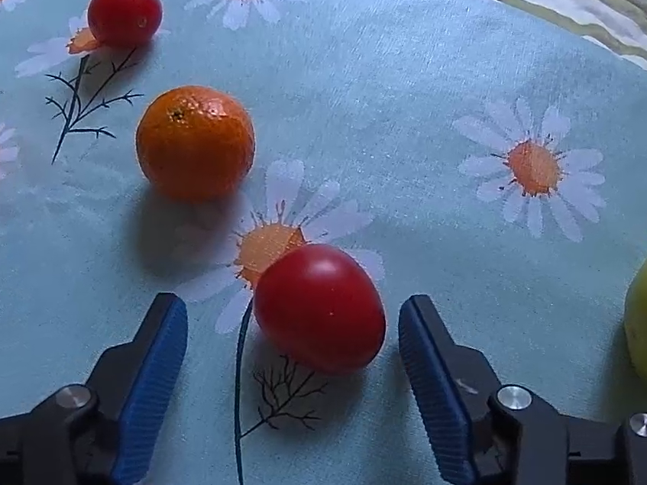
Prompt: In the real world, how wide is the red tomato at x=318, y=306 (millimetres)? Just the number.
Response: 34

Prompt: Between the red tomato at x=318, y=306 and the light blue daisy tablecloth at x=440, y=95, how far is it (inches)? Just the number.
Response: 4.0

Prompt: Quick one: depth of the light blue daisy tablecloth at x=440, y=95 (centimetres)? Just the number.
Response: 16.9

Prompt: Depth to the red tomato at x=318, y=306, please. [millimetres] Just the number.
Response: 109

